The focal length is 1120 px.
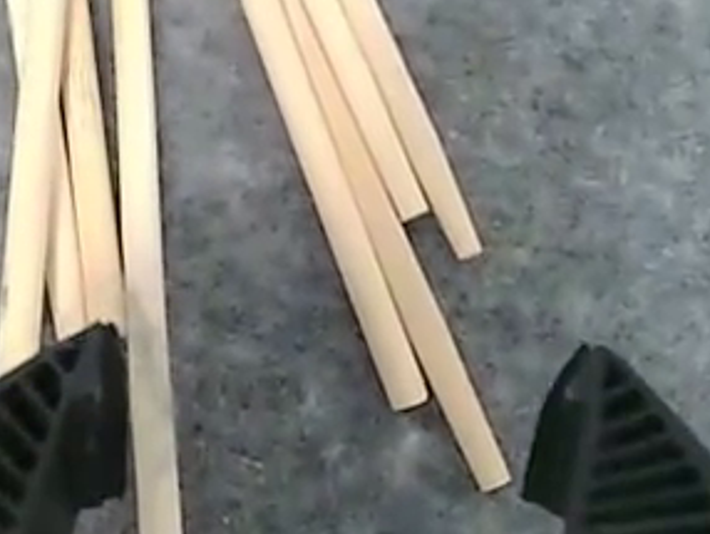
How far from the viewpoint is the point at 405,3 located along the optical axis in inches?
7.04

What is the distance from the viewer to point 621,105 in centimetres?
18.1

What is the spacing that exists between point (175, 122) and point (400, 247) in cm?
3.8

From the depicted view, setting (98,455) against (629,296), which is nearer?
(98,455)

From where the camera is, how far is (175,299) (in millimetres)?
162

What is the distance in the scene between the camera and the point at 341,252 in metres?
0.165

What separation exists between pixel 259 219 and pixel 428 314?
0.091 feet

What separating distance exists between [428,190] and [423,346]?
0.023 meters

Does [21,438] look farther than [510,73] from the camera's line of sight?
No

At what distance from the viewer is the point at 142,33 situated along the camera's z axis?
0.167 metres

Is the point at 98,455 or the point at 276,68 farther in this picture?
the point at 276,68

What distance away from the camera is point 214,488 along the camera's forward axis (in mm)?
158

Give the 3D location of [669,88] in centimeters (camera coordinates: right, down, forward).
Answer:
(4.8, -2.8, 18.3)

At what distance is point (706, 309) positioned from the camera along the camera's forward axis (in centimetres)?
17.7

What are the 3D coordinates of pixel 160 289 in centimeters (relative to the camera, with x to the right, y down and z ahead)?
(-2.8, 0.3, 16.0)

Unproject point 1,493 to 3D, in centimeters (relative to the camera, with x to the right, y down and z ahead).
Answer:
(-3.3, 2.1, 10.4)

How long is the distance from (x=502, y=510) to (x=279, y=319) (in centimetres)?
4.0

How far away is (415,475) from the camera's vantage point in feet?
0.537

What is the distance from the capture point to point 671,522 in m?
0.105

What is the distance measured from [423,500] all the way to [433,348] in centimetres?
2.1

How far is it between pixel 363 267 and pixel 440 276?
1.3 centimetres
